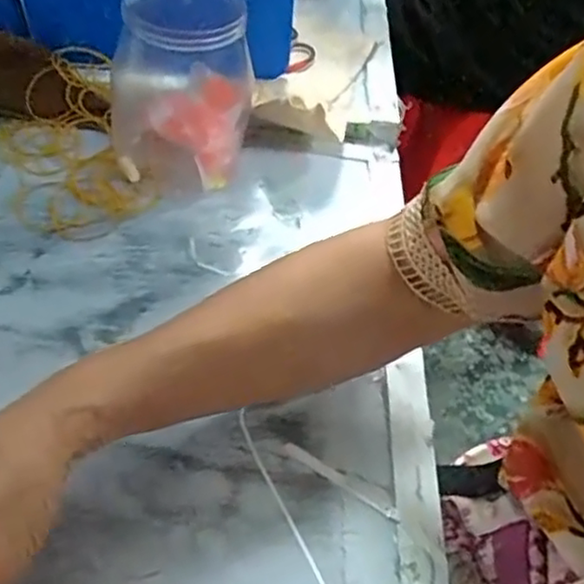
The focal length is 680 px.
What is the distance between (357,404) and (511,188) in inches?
7.00

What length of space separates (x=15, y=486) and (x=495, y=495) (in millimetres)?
273

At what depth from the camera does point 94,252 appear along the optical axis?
0.462 m

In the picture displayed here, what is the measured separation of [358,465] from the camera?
391 millimetres

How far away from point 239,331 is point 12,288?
195 millimetres

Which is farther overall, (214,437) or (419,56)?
(419,56)

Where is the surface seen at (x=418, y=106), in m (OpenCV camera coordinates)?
(0.164, -0.241, 0.878)

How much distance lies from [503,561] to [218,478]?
158 millimetres

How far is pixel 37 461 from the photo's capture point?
0.290 metres

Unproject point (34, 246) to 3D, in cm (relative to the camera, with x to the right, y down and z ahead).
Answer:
(-17.9, -3.1, 46.2)

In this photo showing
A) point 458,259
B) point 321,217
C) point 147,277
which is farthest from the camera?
point 321,217

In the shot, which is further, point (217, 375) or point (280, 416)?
point (280, 416)

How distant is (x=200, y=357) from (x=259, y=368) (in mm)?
33

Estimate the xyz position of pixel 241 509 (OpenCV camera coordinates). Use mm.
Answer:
(-28, 118, 371)

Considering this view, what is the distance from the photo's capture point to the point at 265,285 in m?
0.354

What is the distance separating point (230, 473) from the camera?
38.1 centimetres

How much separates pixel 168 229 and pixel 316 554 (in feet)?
0.782

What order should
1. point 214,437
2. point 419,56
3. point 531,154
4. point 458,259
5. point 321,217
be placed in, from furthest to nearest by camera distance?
point 419,56
point 321,217
point 214,437
point 458,259
point 531,154

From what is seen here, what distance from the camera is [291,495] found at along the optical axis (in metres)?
0.377

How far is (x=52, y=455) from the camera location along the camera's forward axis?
293 millimetres

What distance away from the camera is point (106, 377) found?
30.8 cm

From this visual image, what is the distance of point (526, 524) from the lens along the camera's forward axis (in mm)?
375
